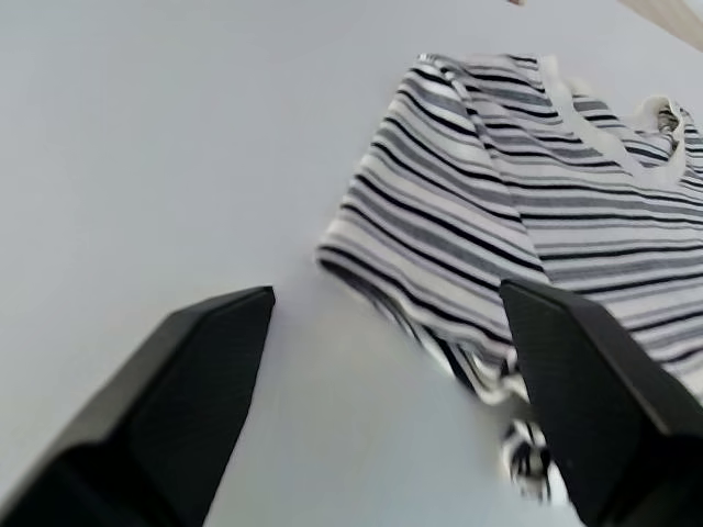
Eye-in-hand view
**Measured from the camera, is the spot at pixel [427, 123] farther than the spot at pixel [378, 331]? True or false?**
True.

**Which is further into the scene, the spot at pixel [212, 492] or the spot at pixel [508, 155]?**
spot at pixel [508, 155]

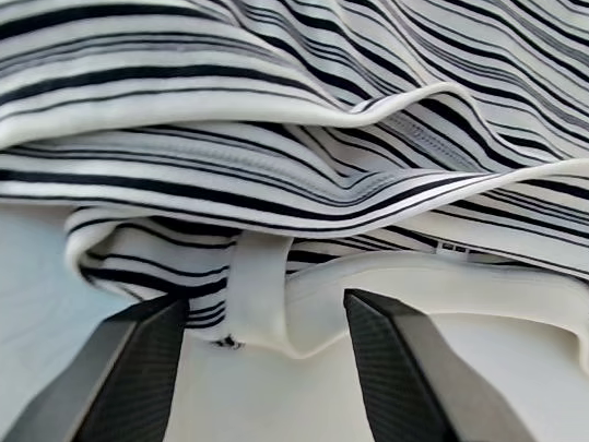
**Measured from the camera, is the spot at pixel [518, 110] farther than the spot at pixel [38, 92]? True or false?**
True.

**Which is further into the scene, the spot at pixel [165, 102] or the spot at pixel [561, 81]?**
spot at pixel [561, 81]

